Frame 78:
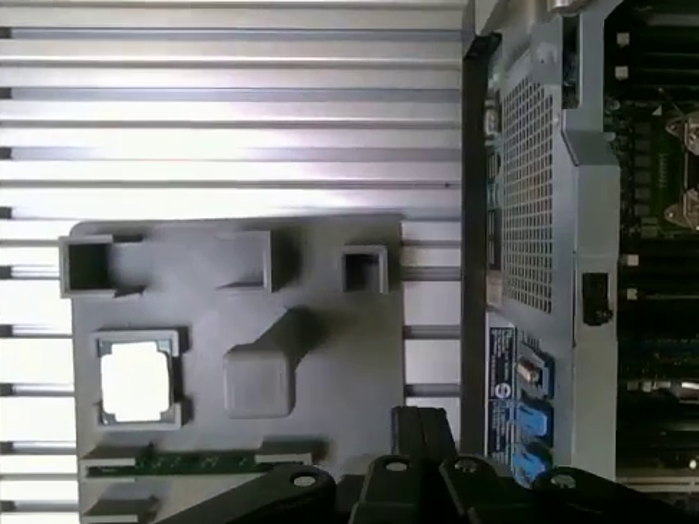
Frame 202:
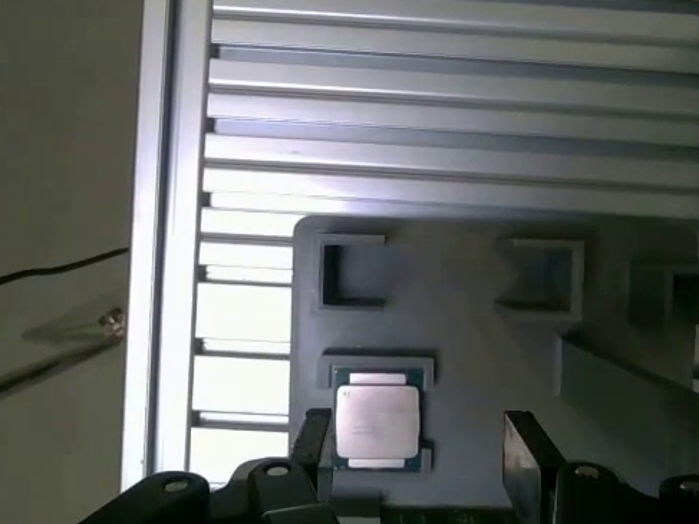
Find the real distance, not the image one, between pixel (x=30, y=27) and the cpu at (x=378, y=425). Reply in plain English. About 125.6 centimeters apart.
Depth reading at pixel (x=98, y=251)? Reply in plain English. It's about 119.1 centimeters away.
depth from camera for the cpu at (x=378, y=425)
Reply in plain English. 28.8 centimeters or so.
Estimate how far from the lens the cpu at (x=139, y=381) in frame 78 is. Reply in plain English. It's roughly 36.7 centimeters from the lens.
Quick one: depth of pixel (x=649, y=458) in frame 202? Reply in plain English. 19.2 centimeters from the camera.
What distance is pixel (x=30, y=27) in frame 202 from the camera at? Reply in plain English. 118.4 centimeters.
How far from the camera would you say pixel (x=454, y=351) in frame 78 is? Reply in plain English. 38.0 centimeters, roughly.
